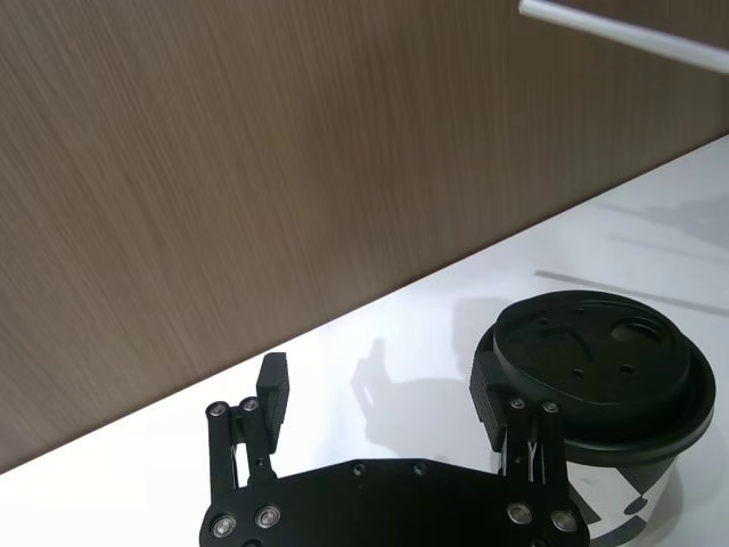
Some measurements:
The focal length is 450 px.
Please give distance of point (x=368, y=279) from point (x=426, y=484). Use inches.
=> about 12.7 in
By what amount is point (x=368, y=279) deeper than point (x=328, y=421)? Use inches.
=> about 4.4 in
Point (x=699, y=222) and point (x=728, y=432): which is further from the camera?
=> point (x=699, y=222)
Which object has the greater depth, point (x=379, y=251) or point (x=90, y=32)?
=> point (x=379, y=251)
